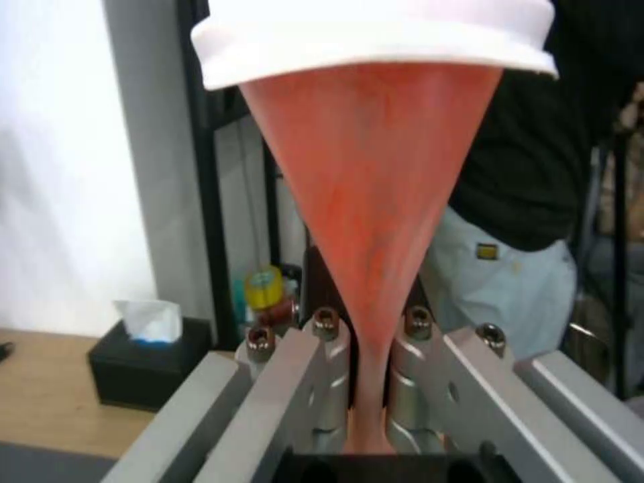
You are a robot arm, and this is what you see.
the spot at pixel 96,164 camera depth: 659 millimetres
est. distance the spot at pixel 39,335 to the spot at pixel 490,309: 1158 millimetres
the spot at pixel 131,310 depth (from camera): 619 millimetres
